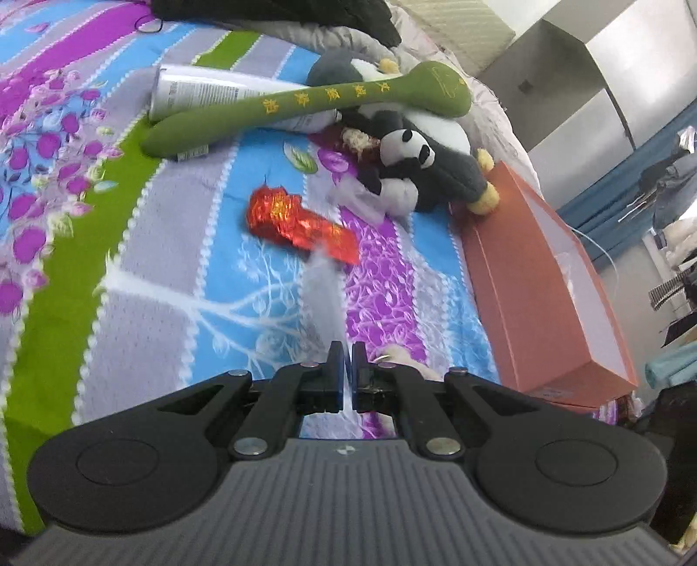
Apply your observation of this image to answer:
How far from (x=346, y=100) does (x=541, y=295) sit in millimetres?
305

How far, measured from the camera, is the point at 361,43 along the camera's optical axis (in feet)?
1.649

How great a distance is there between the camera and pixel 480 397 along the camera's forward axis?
79mm

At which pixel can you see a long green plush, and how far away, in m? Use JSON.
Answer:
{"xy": [305, 109], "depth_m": 0.302}

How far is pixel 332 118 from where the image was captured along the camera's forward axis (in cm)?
36.9

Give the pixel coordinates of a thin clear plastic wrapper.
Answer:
(321, 287)

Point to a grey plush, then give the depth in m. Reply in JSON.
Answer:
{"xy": [454, 174], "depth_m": 0.391}

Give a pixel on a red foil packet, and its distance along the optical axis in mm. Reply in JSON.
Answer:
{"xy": [295, 227], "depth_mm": 269}

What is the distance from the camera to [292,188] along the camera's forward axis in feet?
1.007

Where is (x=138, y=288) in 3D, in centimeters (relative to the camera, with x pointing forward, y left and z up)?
(17.0, 12.9, -0.9)

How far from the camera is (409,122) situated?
0.392m

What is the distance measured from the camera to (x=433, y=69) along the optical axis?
0.388m

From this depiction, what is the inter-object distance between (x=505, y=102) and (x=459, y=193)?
209.7 cm

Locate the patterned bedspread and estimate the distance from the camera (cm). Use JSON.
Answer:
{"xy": [174, 262], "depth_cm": 19.6}

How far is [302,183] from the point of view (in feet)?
1.054

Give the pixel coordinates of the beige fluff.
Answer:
[401, 354]

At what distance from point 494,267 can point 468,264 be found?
0.047 metres

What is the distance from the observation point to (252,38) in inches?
16.49

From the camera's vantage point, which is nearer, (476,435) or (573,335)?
(476,435)

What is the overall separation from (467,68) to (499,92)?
1.067 feet

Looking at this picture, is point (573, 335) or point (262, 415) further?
point (573, 335)

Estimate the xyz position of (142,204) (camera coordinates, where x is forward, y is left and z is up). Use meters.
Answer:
(0.194, 0.146, 0.049)

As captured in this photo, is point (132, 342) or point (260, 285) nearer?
point (132, 342)
